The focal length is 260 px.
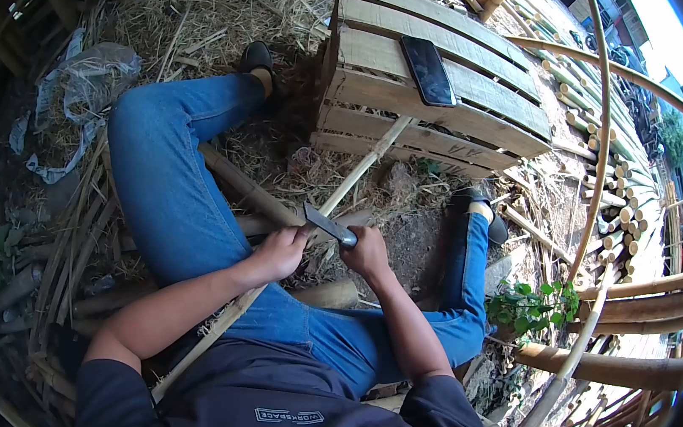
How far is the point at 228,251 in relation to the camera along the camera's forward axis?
35.8cm

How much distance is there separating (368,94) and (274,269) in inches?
13.46

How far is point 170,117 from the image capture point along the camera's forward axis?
0.916 ft

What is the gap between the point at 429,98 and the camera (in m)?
0.394

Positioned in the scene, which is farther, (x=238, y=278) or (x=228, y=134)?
(x=228, y=134)

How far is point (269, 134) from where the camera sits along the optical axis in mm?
691

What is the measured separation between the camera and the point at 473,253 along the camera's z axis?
64.1cm

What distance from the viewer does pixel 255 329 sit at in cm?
37.4

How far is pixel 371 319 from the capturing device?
1.547 feet

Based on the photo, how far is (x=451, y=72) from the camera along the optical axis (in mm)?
432

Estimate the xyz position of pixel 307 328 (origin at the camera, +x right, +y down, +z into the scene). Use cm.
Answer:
(-5.7, 20.0, 41.9)

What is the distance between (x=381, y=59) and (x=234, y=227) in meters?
0.375

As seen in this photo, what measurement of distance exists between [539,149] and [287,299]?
2.336 ft

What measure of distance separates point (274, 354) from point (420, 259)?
529 mm

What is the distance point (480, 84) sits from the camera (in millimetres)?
451

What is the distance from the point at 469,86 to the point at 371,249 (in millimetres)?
387

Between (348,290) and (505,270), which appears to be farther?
(505,270)

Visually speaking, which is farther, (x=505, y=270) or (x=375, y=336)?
(x=505, y=270)

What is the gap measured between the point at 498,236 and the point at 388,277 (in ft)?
1.943

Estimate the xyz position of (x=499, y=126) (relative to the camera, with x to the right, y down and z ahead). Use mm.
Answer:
(353, -190, 477)

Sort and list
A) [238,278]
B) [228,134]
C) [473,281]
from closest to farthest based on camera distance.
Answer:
[238,278] → [473,281] → [228,134]

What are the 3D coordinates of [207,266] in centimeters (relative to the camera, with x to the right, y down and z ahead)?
(-19.1, 7.7, 33.0)

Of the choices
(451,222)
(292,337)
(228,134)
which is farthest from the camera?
(451,222)
